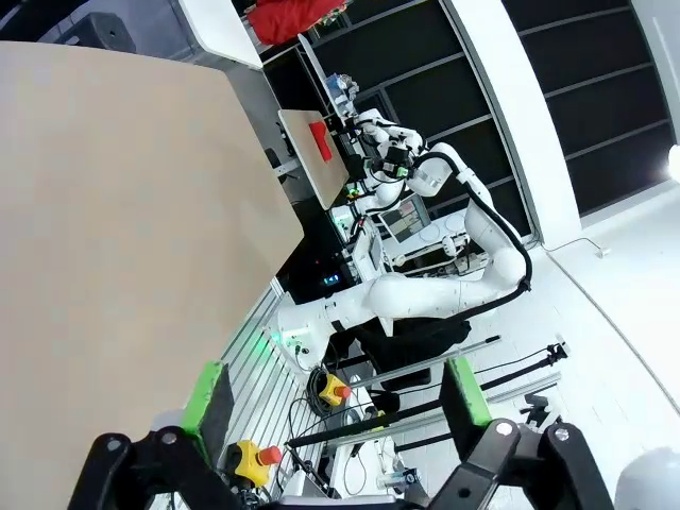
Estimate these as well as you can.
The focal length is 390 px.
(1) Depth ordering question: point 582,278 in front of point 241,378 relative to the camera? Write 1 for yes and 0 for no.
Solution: 0
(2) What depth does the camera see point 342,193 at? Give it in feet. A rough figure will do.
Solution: 9 feet
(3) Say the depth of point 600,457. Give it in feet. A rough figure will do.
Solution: 6 feet
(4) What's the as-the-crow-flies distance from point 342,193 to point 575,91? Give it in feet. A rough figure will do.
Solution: 12 feet
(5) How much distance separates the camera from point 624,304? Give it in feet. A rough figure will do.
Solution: 9 feet
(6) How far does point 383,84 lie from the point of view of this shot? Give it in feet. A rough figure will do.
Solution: 15 feet
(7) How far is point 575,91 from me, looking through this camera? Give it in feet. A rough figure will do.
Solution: 13 feet
